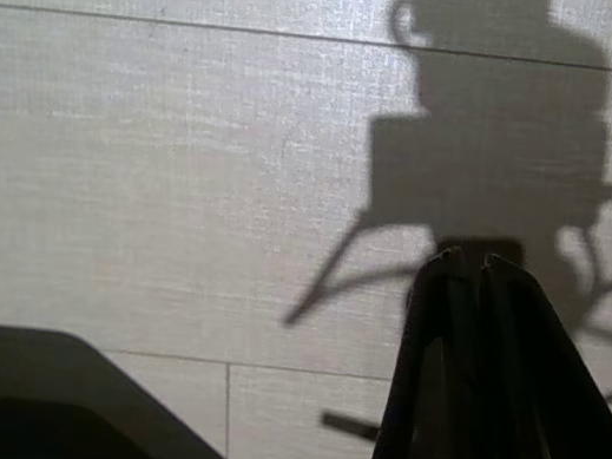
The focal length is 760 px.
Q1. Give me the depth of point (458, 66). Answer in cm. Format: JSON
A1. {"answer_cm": 39.9}

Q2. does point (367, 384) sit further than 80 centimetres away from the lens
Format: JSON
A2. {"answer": false}

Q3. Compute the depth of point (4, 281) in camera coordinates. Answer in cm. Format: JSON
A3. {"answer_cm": 48.0}

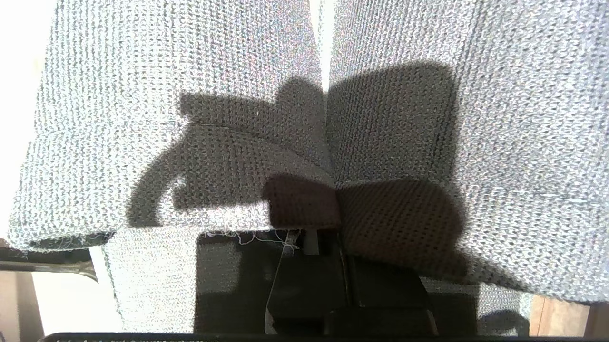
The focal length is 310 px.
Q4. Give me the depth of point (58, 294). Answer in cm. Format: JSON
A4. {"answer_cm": 29.3}

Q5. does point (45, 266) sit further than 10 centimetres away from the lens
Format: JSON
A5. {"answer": true}

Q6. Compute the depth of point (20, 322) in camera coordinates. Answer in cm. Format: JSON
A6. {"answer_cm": 30.1}

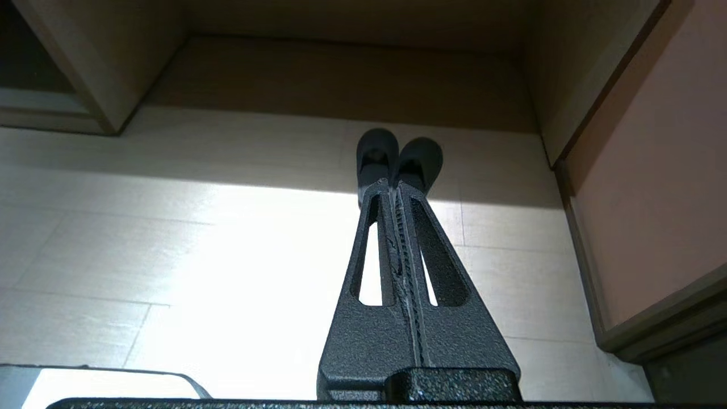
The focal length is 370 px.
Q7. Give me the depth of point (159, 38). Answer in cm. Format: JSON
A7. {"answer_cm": 112.0}

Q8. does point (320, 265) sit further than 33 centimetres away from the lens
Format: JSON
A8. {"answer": true}

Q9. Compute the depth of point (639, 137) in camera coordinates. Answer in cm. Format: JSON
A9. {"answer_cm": 64.8}

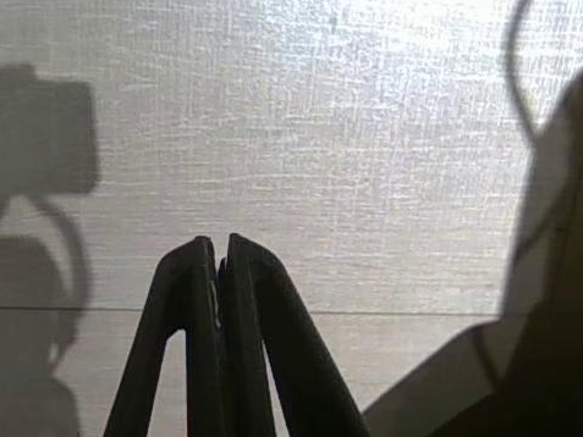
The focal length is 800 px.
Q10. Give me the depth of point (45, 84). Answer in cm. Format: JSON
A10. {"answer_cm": 40.2}

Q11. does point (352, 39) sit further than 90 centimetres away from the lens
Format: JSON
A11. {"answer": false}

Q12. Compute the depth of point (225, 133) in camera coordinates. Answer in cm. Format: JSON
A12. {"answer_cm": 42.5}

